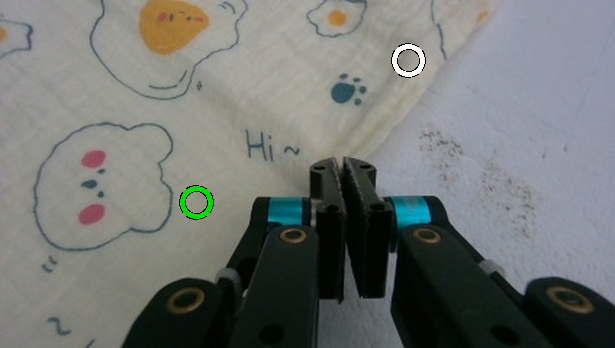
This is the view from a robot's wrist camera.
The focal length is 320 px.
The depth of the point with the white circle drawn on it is 14 centimeters.
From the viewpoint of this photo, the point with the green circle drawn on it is 11 centimeters away.
